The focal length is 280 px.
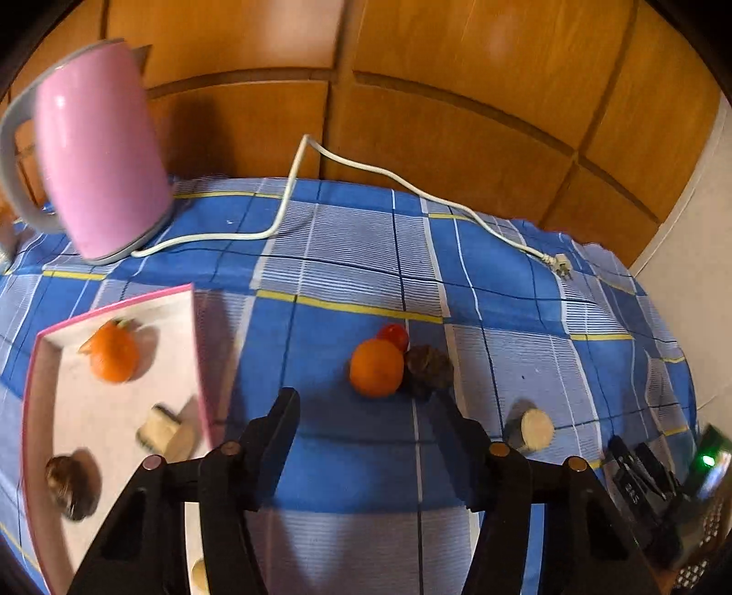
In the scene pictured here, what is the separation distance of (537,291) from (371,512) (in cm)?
29.6

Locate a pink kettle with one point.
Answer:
(96, 146)

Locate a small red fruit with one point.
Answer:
(395, 335)

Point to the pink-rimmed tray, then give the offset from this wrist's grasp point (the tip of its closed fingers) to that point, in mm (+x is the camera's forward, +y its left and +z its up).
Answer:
(195,353), offset (21, 105, 13)

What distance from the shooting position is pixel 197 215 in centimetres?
27.3

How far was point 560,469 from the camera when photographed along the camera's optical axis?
0.06 metres

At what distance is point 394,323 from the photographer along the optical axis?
0.774 ft

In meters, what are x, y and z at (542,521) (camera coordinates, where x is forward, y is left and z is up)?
(0.145, -0.143, -0.162)

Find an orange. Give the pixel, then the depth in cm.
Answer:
[376, 373], 17.2 cm

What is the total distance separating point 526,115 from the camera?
270 millimetres

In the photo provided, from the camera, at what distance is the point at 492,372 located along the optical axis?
22.6cm

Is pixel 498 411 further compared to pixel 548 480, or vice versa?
pixel 498 411

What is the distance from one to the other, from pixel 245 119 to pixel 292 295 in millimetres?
274

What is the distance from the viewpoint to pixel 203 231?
0.848ft

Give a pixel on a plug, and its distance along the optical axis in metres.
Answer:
[562,265], 0.329 metres

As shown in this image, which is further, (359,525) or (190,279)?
(190,279)

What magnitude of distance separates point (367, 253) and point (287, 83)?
0.25m

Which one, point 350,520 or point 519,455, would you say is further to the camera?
point 350,520

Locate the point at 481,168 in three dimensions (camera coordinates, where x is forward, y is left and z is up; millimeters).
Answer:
(349, -175, 223)

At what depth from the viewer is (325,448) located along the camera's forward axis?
0.17m

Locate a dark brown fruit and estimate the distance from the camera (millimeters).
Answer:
[428, 366], 194 millimeters

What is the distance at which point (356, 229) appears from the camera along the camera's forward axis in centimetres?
30.2

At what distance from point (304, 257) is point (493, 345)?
0.647ft
